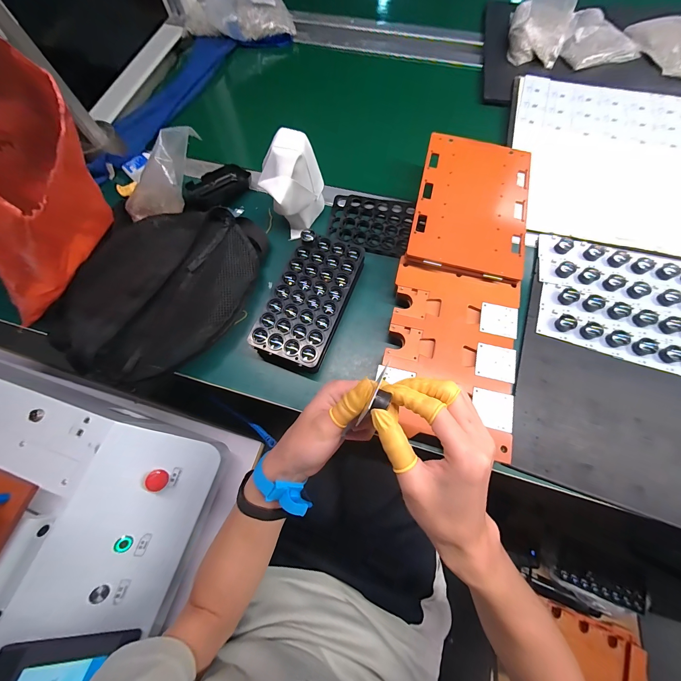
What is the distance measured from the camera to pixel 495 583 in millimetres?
232

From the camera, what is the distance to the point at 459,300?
393mm

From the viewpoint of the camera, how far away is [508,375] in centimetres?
35.7

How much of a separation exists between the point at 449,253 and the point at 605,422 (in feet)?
0.966

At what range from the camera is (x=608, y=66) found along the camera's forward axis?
573 mm

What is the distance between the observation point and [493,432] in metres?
0.337

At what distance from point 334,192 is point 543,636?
61.1 cm

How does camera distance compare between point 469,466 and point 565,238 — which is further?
point 565,238

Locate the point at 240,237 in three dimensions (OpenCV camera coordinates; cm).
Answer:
(-15.6, -16.2, 44.8)

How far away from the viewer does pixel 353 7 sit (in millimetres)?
1030

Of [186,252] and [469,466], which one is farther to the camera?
[186,252]

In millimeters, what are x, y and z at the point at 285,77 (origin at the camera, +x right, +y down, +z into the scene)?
(-141, -678, 736)

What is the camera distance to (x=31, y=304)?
39.4cm

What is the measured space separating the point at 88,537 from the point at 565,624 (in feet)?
3.237

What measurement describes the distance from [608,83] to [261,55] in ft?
2.443

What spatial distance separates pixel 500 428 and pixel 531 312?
186 millimetres

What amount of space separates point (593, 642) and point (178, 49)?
1.689m

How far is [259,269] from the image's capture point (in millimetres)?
437

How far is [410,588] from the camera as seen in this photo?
1.321 ft

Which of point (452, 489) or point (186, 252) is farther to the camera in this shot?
point (186, 252)

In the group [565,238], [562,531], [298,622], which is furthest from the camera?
[562,531]

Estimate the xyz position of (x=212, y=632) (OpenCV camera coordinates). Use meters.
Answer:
(-0.133, 0.305, 0.298)

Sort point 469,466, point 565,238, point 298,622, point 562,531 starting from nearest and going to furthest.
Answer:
point 469,466 < point 298,622 < point 565,238 < point 562,531
